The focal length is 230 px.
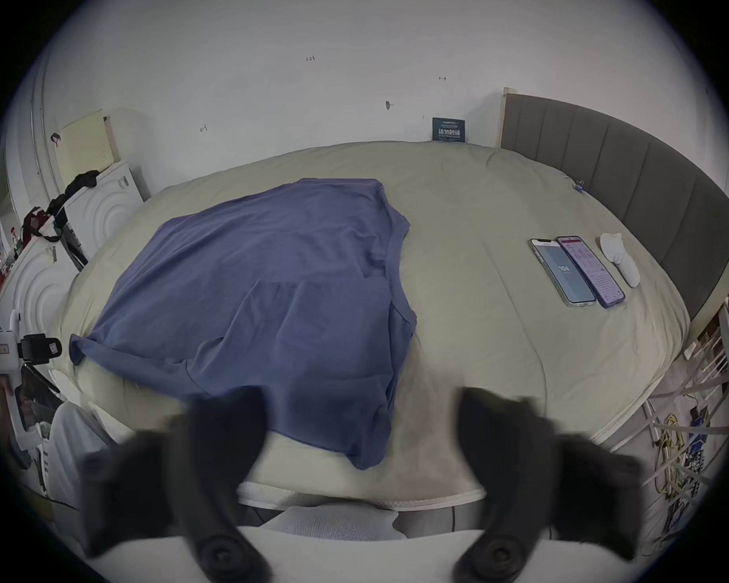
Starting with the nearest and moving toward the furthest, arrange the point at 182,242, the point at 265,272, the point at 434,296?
1. the point at 434,296
2. the point at 265,272
3. the point at 182,242

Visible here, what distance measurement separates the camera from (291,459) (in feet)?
0.501

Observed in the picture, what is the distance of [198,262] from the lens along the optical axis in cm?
32.1

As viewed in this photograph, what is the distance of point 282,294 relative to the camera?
0.857 feet

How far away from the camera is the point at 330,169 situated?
0.587 meters

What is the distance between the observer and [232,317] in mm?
245

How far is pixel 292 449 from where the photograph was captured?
6.22 inches

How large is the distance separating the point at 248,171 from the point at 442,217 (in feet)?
2.570

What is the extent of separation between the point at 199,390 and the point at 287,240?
245mm

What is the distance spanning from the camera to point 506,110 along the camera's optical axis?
694 millimetres

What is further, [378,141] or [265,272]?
[378,141]

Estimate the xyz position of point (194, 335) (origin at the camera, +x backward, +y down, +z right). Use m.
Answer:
(-0.230, 0.056, -0.215)

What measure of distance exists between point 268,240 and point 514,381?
1.250 ft

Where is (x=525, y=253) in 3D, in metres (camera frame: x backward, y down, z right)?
(-0.294, -0.060, 0.254)

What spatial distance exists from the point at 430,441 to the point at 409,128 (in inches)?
47.31

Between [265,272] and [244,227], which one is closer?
[265,272]

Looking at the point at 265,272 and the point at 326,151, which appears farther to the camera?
the point at 326,151

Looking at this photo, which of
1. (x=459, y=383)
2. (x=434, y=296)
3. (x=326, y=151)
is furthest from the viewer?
(x=326, y=151)

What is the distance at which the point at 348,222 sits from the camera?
1.147 feet

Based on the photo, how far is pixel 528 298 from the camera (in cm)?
23.9

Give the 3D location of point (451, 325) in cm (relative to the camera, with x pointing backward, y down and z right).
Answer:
(-22.7, 3.6, 9.2)

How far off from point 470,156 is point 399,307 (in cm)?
71.3

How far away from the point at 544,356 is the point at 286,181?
2.162 ft
